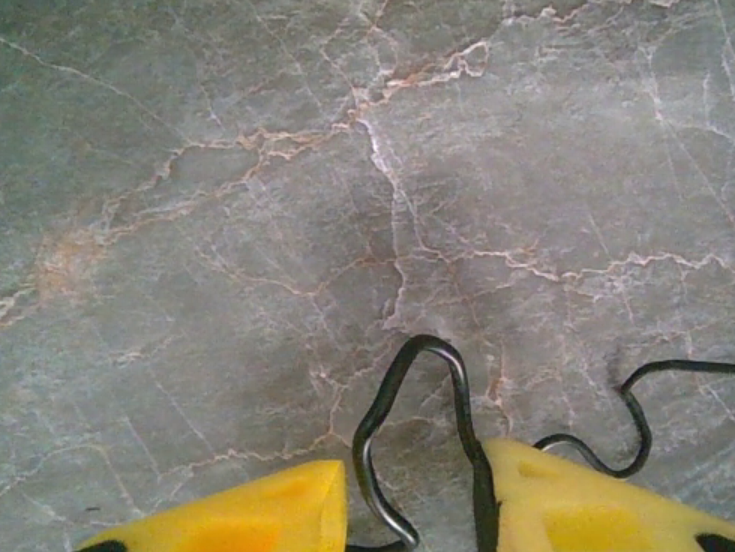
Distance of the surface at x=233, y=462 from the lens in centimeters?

~11.5 cm

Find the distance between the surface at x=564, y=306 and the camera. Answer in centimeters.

~11.1 cm

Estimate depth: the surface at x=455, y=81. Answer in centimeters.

~10.8 cm

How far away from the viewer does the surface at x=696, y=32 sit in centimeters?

~10.6 cm

